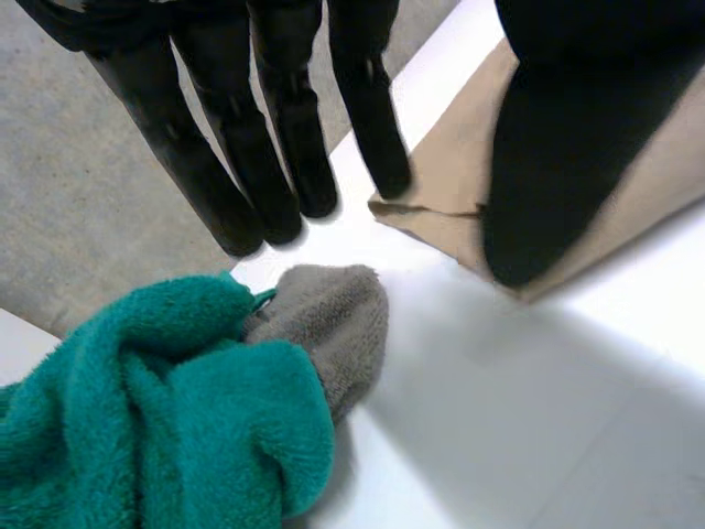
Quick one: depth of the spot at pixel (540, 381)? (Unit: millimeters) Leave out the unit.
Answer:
163
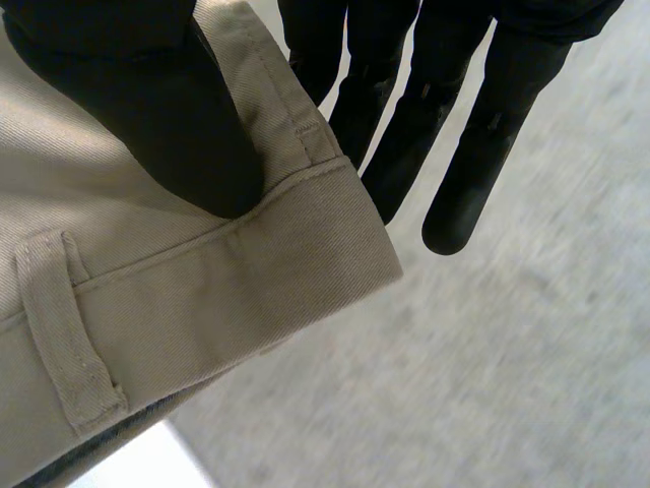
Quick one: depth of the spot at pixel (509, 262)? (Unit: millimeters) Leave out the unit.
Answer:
609
